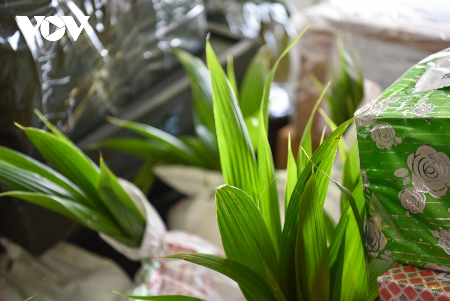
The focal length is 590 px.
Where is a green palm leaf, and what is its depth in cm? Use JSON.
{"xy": [231, 132], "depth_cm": 91.9}
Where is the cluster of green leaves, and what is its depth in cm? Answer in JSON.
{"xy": [202, 119], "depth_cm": 131.6}
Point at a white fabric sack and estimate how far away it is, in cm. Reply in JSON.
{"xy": [200, 198], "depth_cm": 127.8}
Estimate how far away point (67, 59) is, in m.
1.134
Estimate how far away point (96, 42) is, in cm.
116.1
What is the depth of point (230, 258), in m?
0.883
